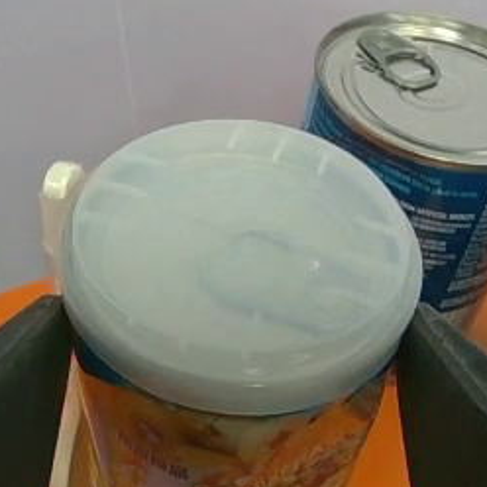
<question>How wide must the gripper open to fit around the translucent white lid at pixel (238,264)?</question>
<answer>6.2 centimeters</answer>
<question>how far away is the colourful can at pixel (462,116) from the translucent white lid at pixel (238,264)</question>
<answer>13.0 centimeters</answer>
